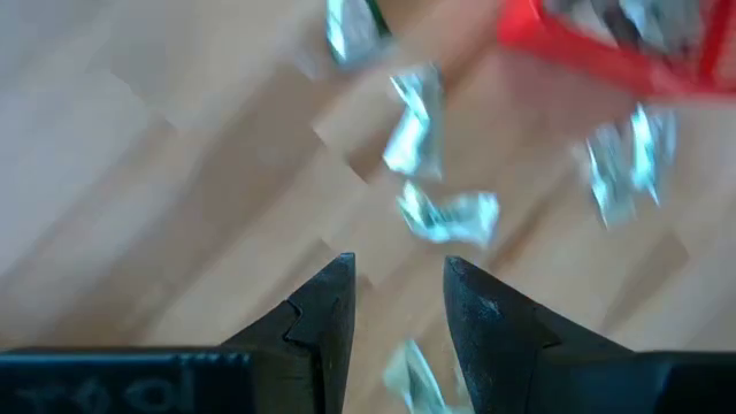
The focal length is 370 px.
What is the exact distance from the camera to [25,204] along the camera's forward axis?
172 millimetres

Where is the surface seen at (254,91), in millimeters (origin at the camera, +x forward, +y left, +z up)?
(190, 59, 61)

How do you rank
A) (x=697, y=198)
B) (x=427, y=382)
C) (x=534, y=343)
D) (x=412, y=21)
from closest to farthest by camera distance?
(x=534, y=343) → (x=412, y=21) → (x=427, y=382) → (x=697, y=198)

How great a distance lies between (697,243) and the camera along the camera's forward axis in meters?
0.269

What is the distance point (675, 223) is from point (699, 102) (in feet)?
0.280

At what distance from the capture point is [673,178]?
0.258m

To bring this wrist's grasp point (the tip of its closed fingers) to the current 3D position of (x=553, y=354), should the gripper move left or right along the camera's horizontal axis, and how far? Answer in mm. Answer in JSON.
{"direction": "right", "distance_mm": 18}

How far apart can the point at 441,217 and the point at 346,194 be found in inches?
2.25

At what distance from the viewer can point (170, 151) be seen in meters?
0.184

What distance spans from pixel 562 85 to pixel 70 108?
268 mm

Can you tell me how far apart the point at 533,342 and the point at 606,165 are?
228 millimetres

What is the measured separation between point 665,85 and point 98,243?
13.11 inches

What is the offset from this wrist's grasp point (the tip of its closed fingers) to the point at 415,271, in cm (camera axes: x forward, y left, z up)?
(11.2, -1.6, -1.7)

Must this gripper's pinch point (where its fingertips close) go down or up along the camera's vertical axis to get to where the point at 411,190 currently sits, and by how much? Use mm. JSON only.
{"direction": "up", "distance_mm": 31}

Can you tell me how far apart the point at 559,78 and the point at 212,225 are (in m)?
0.222

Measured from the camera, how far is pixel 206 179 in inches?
7.46

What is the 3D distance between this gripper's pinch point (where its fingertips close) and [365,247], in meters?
0.104

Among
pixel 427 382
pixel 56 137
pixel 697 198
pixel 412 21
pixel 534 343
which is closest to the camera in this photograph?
pixel 534 343

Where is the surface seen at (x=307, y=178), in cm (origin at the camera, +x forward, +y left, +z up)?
(20.1, 3.4, 1.7)

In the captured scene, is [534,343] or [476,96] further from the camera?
[476,96]

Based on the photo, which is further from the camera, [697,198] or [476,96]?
[697,198]

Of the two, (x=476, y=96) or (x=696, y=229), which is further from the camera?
(x=696, y=229)

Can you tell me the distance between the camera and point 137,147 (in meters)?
0.181

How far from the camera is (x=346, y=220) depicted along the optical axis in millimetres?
208

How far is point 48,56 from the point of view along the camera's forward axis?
16.8cm

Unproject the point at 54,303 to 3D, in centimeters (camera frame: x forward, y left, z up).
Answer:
(17.9, 15.4, -4.5)

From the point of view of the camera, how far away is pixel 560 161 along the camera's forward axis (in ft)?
0.774
